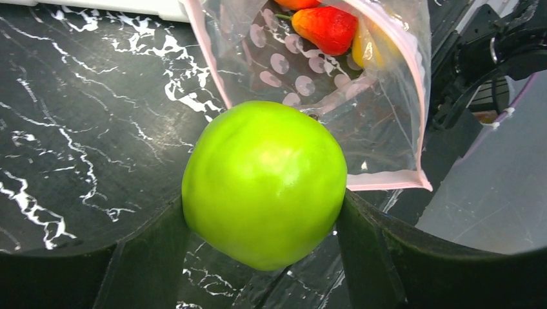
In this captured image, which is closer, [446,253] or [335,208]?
[446,253]

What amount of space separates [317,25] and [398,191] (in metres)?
0.24

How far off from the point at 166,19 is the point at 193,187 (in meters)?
0.26

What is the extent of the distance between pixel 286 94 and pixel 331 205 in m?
0.24

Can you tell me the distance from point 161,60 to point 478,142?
18.26 inches

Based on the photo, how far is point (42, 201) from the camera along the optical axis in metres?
0.28

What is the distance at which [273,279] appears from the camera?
34.4 cm

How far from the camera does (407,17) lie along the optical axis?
148 millimetres

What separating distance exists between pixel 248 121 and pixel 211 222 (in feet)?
0.14

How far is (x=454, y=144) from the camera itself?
1.341 ft

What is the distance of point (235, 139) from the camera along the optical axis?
0.11 meters

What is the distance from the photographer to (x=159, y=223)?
9.5 centimetres

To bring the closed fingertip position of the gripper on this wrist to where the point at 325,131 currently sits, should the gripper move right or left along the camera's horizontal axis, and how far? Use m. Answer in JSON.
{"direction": "right", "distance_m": 0.028}

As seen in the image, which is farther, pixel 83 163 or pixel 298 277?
pixel 298 277

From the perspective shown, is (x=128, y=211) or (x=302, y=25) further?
(x=302, y=25)

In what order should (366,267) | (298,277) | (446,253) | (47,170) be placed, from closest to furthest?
1. (446,253)
2. (366,267)
3. (47,170)
4. (298,277)

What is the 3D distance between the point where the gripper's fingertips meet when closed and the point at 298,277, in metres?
0.25

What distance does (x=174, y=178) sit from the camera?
31.5cm

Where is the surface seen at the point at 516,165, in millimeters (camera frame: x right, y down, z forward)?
(395, 13, 439)

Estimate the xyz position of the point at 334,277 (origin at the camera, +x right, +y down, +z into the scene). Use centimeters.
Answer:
(8.6, 15.7, 36.1)

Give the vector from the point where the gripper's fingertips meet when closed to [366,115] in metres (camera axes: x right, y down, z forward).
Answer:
(0.095, -0.057, 0.112)

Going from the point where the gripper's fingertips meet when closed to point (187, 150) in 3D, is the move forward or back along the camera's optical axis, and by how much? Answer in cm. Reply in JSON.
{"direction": "forward", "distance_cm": 17.0}

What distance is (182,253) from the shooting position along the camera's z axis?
121 mm

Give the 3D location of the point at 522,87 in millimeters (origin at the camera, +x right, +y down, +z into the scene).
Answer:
(409, -113, 443)

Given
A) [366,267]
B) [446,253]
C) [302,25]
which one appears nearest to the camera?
[446,253]

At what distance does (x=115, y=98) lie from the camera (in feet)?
0.99

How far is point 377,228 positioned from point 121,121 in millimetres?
297
